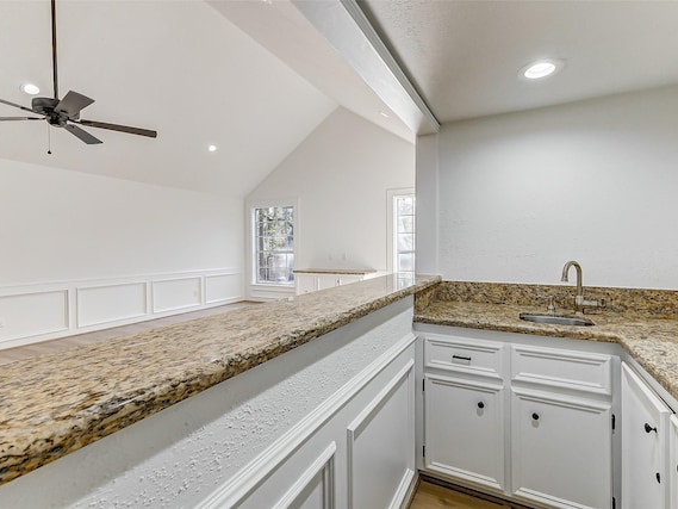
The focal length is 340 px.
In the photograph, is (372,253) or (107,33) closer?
(107,33)

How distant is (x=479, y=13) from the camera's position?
1.27 meters

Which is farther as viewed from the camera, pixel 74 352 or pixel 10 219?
pixel 10 219

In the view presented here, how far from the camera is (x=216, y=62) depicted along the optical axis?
168 inches

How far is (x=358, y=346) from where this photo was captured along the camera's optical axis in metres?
1.22

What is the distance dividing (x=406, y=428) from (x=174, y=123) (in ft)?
16.2

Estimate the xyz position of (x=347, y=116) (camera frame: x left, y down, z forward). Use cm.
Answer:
(-17, -254, 619)

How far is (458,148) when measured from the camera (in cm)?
239

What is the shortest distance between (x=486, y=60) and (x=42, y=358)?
1925 mm

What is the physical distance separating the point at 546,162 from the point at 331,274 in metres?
4.29

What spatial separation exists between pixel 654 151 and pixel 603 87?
0.48 m

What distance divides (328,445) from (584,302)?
5.89ft

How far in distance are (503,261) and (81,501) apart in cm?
235

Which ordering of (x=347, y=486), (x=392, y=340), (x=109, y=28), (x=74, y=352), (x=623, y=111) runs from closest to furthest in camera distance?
(x=74, y=352) < (x=347, y=486) < (x=392, y=340) < (x=623, y=111) < (x=109, y=28)

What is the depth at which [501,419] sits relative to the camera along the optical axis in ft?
5.56

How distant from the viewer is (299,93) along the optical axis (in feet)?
18.1

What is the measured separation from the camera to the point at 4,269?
175 inches

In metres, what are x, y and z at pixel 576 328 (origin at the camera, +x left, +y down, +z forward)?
(-1.15, 0.36, 1.58)

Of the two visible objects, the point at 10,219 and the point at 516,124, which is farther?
the point at 10,219

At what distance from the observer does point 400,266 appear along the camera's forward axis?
19.2 ft

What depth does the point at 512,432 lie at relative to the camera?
1.67m

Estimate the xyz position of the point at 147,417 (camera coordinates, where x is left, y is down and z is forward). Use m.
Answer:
(0.30, 0.26, 0.54)

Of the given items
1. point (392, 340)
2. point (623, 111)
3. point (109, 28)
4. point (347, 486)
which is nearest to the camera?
point (347, 486)
